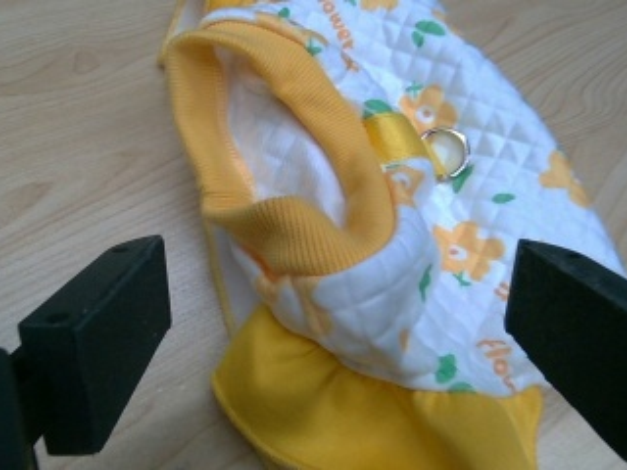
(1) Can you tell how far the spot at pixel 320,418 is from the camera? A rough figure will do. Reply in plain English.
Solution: From where the picture was taken, the spot at pixel 320,418 is about 0.13 m away.
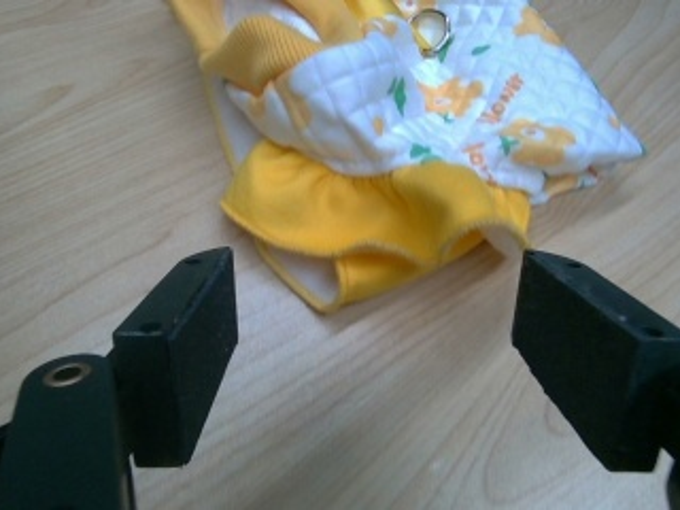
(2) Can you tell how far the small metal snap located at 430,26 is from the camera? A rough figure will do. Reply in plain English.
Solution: From where the picture was taken, the small metal snap located at 430,26 is about 0.23 m away.
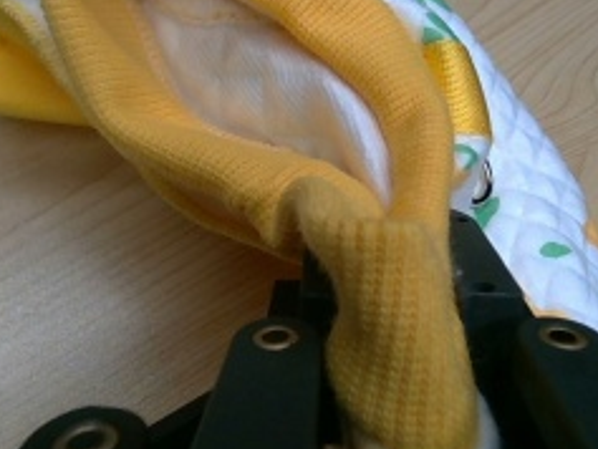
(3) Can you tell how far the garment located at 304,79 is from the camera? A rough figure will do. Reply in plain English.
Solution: From where the picture was taken, the garment located at 304,79 is about 0.09 m away.
